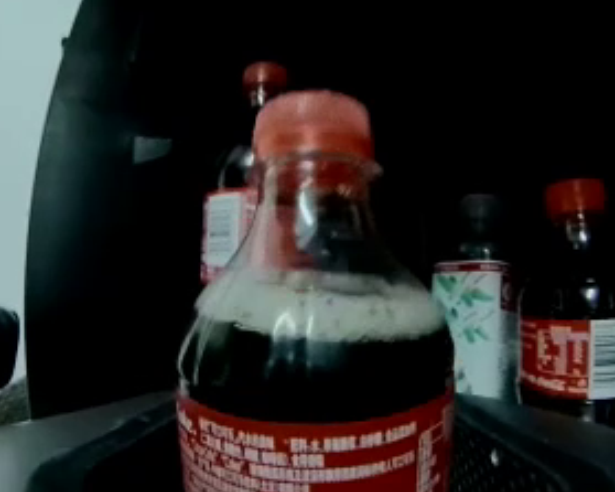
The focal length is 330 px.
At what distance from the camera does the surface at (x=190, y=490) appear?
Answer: The camera is 2.6 inches from the surface at (x=190, y=490).
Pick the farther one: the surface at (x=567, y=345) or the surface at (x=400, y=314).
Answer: The surface at (x=567, y=345), I'd say.
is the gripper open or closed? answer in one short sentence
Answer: i can't tell, since the gripper's fingers aren't clearly visible.
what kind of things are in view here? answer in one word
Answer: bottles
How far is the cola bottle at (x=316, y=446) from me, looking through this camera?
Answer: Approximately 2.0 inches.
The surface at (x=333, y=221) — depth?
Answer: That's 2.8 inches.
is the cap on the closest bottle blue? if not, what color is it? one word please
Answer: red
